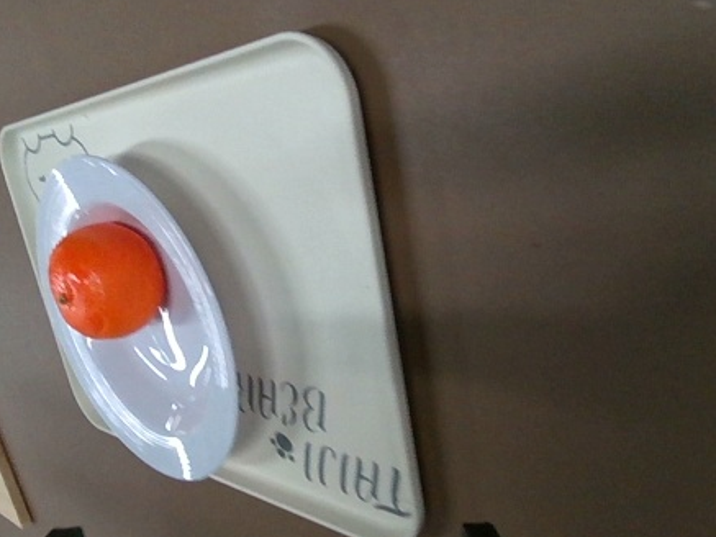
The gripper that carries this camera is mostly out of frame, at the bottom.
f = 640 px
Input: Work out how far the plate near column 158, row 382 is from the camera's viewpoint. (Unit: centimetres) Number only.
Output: 48.1
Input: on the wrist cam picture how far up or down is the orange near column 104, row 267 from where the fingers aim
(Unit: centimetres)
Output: up: 5.5
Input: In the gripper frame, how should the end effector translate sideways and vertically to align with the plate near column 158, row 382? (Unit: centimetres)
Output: left: 10.7 and down: 3.8
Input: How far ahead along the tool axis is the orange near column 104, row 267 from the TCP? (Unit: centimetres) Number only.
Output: 22.2
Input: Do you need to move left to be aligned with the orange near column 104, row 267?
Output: Yes
